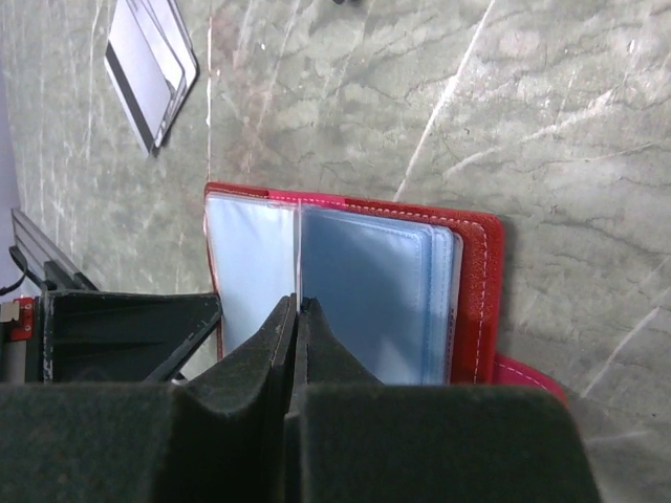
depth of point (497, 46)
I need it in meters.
0.12 meters
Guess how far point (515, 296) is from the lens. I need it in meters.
0.13 meters
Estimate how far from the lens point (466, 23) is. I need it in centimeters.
13 centimeters
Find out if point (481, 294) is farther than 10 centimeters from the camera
yes
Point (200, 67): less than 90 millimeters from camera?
no
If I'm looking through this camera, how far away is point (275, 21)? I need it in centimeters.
18 centimeters
